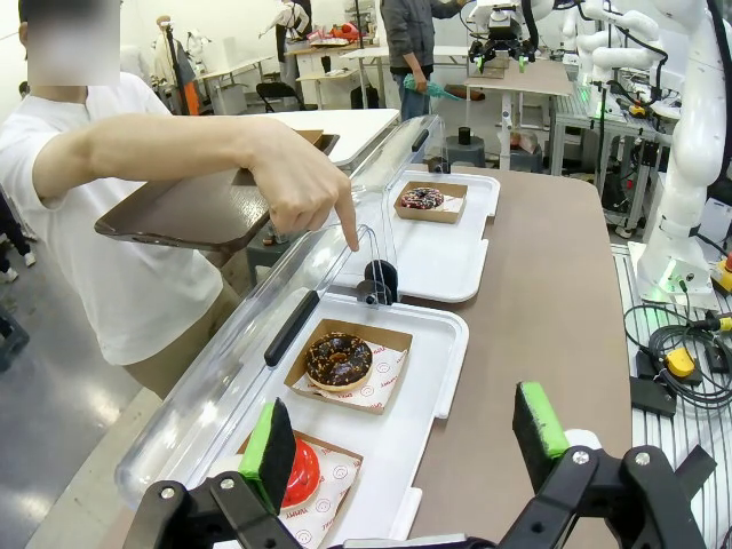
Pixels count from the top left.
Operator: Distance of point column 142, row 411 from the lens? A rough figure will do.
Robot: 156 centimeters
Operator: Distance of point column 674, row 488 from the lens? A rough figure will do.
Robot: 7 centimeters
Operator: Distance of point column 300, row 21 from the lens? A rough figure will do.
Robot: 311 centimeters
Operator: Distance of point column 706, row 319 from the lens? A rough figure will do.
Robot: 68 centimeters
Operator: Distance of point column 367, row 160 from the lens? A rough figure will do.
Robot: 70 centimeters
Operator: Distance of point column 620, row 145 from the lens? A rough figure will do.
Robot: 238 centimeters
